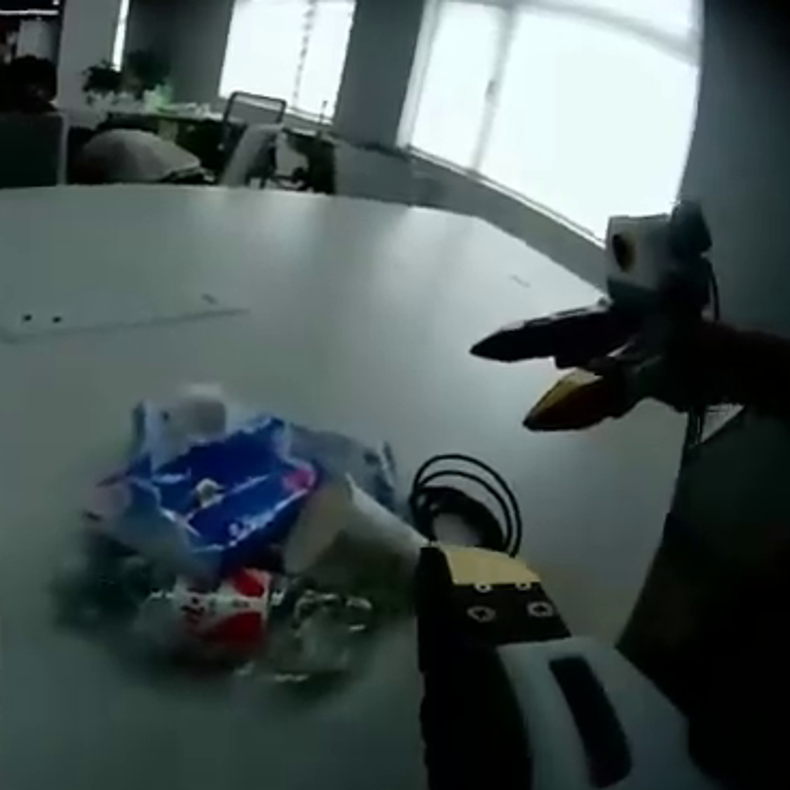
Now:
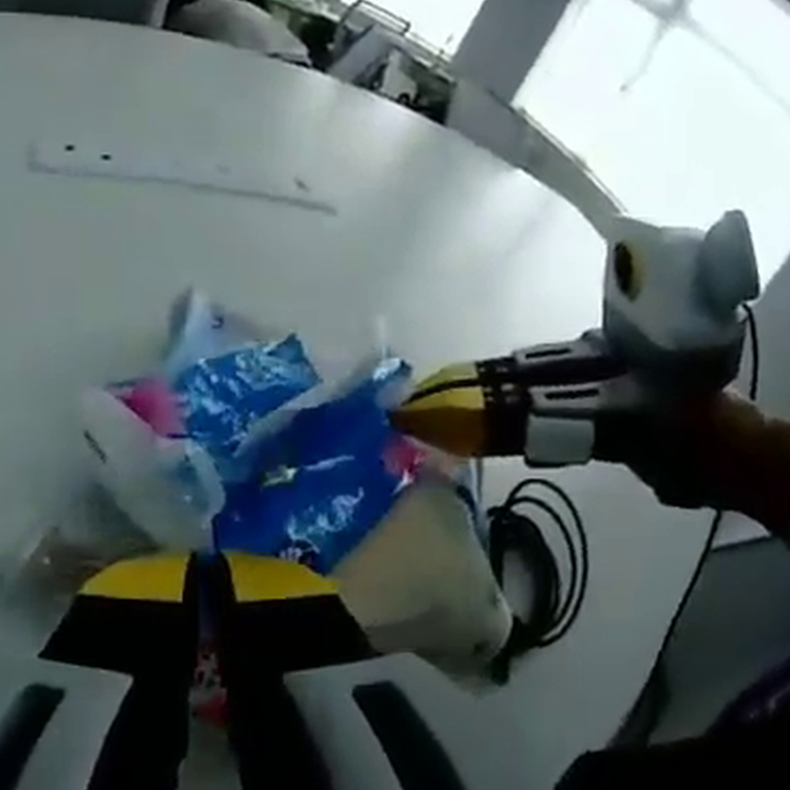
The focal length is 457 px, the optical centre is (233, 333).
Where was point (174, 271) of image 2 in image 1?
[131, 393]
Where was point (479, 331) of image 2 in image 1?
[376, 365]
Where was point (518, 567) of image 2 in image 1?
[450, 521]
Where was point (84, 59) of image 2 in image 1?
[14, 232]
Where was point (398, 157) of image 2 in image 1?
[286, 247]
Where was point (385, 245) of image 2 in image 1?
[285, 326]
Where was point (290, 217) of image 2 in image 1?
[206, 328]
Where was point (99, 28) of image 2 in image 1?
[17, 198]
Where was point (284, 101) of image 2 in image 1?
[183, 229]
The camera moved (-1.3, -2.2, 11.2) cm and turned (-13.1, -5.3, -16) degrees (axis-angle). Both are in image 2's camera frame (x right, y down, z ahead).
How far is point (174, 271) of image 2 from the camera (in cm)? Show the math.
In image 1: (131, 393)
Lens distortion: small
Corrected for the turn = (131, 393) rotated by (13.1, 5.3, 16) degrees = (176, 265)
Shift in y = 265 - 271 = -6 px, too small to triangulate
Estimated depth: about 28.9 cm
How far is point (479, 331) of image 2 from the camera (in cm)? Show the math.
In image 1: (376, 365)
Lens distortion: too large to triangulate
Estimated depth: about 34.8 cm
